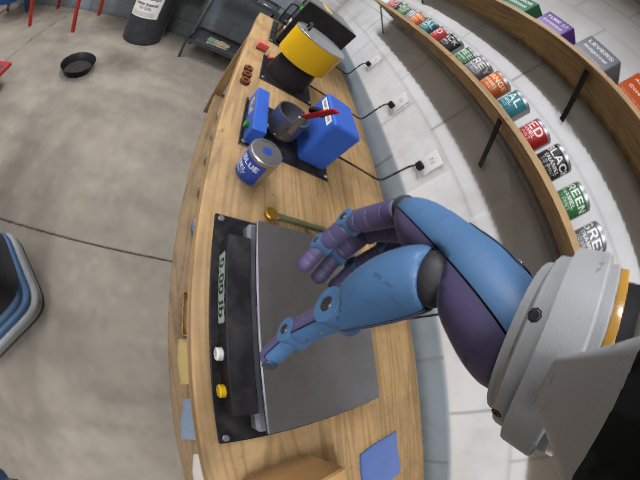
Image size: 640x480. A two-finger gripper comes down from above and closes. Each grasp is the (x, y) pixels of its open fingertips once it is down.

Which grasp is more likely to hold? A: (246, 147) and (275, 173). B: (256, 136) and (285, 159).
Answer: A

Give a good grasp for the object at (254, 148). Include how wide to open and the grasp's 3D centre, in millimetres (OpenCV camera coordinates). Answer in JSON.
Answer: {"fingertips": [[244, 147], [275, 173]], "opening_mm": 90, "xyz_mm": [-130, -173, 505]}

